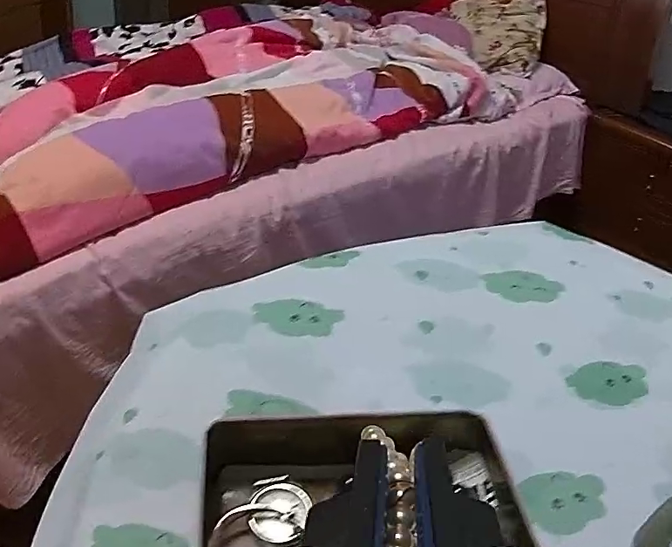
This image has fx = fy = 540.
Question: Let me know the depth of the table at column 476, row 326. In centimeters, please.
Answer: About 39.7 cm from the camera.

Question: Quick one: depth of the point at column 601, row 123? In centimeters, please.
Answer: Its depth is about 151.4 cm.

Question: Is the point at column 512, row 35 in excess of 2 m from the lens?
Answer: nope

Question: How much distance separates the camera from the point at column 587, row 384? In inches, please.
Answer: About 13.6 in from the camera.

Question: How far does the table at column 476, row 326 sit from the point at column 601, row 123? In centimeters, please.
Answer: Roughly 143.6 cm in a straight line.

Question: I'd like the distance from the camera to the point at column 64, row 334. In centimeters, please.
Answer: Looks like 73.9 cm.

